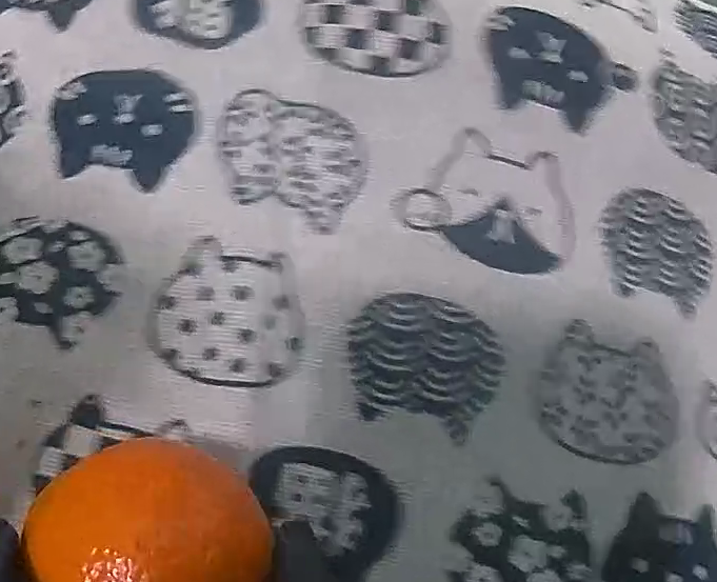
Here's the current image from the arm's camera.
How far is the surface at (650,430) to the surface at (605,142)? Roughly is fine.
8 cm
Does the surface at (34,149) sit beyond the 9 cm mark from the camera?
Yes
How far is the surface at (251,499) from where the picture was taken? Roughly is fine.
11 cm
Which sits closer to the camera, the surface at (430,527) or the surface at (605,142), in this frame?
The surface at (430,527)
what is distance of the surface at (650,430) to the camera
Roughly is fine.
16 cm
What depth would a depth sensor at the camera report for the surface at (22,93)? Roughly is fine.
16 cm
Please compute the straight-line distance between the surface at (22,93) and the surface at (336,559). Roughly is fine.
15 cm
